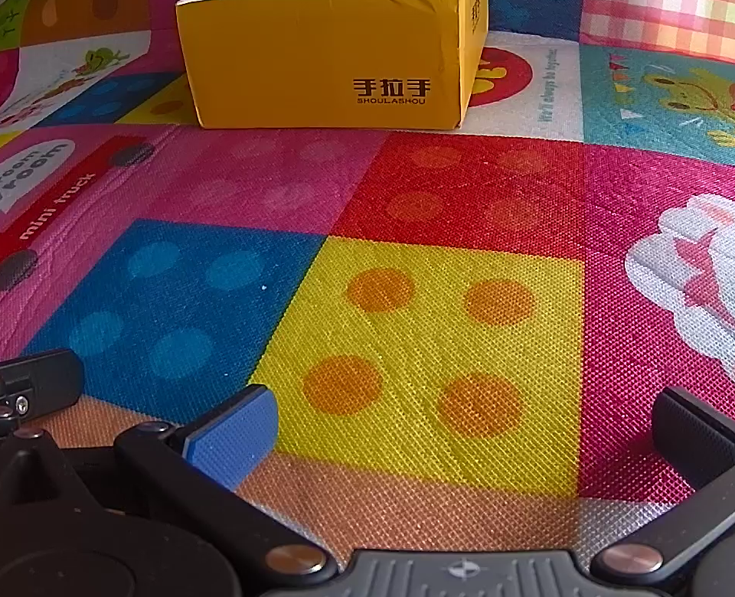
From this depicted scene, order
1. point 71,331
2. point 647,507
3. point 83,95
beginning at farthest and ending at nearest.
1. point 83,95
2. point 71,331
3. point 647,507

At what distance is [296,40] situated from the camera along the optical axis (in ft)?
0.87

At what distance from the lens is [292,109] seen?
293 mm

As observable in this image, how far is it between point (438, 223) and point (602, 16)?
0.26 meters

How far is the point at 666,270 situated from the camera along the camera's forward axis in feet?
0.58

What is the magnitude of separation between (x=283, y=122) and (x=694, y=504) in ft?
0.92

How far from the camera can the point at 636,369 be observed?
0.494ft

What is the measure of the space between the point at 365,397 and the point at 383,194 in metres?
0.11

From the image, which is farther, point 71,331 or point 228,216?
point 228,216

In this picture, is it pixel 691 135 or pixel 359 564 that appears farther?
pixel 691 135

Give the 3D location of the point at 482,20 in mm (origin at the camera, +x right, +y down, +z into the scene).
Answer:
(70, -180, 338)

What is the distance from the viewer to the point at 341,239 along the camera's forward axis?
0.723ft

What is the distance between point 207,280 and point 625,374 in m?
0.15

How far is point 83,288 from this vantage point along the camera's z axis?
0.721 feet

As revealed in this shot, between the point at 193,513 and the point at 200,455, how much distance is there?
0.090ft

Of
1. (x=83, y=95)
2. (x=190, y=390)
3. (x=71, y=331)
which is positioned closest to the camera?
(x=190, y=390)

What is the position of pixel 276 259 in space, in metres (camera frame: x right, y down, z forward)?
(-0.035, -0.015, 0.217)

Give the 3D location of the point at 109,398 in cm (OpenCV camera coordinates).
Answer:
(-8.5, 3.3, 17.3)

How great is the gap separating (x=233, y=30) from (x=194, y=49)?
0.03 meters

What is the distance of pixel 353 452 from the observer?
0.484ft

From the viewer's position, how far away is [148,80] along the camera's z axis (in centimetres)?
40.9

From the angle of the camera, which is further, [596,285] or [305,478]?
[596,285]

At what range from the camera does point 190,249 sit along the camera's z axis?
23.0cm
